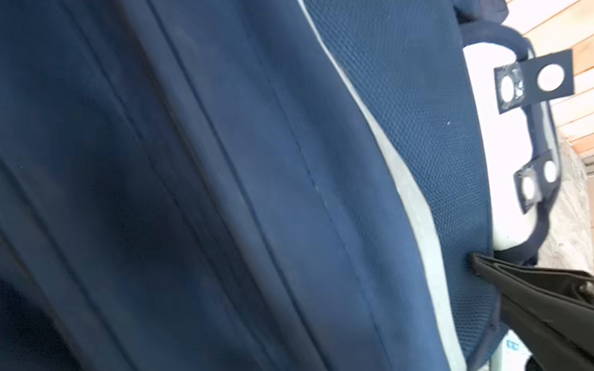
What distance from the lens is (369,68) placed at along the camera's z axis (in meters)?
0.138

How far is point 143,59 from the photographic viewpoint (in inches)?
3.49

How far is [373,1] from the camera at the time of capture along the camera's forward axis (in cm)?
14.0

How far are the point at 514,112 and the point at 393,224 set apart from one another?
155 millimetres

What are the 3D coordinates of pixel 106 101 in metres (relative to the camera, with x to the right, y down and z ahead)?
(-0.043, -0.018, 0.098)

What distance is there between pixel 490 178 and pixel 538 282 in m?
0.059

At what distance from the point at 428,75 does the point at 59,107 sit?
0.127 m

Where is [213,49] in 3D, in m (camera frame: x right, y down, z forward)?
(-0.018, -0.029, 0.092)

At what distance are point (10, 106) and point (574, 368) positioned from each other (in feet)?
0.660

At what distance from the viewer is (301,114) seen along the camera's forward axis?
10.4 centimetres

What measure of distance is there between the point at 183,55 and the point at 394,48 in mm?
89

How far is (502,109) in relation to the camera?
0.201 meters

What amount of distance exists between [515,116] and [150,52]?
0.206m

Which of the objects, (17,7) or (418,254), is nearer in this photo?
(17,7)

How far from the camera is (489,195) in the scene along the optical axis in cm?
17.3

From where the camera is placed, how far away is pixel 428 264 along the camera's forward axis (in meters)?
0.125

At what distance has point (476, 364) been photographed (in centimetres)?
14.9

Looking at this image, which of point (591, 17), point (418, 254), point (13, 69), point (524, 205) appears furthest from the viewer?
point (591, 17)

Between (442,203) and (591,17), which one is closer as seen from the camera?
(442,203)

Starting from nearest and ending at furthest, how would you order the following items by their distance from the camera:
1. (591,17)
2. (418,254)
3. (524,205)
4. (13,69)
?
1. (13,69)
2. (418,254)
3. (524,205)
4. (591,17)

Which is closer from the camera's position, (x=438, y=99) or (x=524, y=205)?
(x=438, y=99)

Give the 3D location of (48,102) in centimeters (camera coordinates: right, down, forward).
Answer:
(-5.2, -1.6, 9.2)

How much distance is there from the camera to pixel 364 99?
0.137 metres
